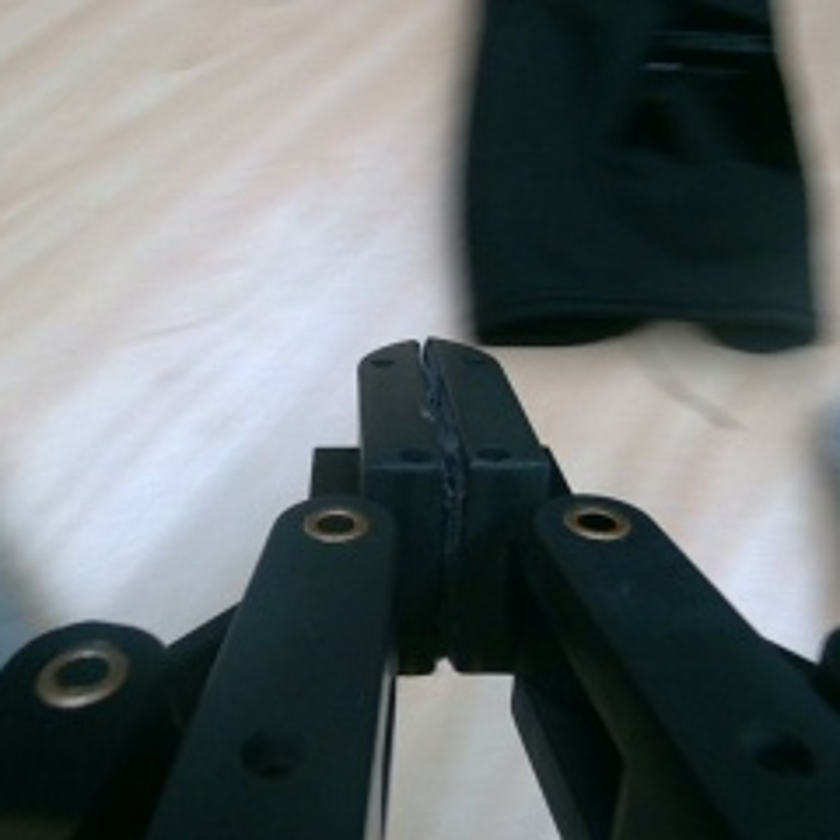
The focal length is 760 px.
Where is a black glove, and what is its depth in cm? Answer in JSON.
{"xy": [635, 173], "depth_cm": 20.4}
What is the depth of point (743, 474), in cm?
18.4
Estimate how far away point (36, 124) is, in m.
0.222
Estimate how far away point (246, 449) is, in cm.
18.3
